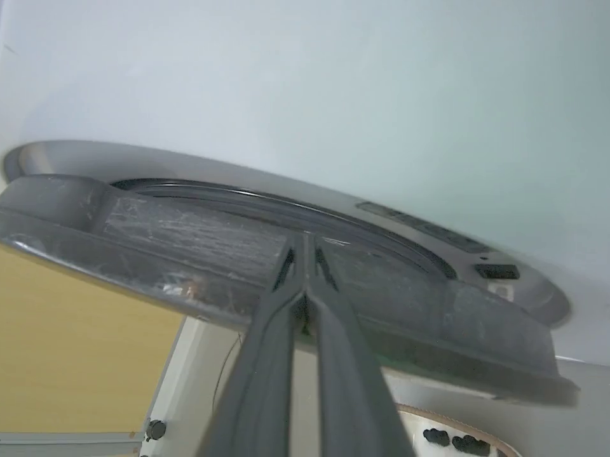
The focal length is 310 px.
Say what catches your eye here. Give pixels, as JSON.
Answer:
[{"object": "door", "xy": [198, 235]}]

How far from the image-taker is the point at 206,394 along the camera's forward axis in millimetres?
1064

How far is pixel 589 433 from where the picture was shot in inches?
18.22

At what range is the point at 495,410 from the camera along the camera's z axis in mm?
495

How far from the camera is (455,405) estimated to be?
0.513 metres

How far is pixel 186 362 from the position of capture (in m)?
1.211

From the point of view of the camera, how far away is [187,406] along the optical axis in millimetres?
1115

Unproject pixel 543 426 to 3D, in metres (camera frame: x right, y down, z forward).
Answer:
(0.386, 0.321, 0.496)

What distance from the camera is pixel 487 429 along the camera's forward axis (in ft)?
1.551

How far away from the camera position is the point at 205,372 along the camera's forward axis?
1109mm
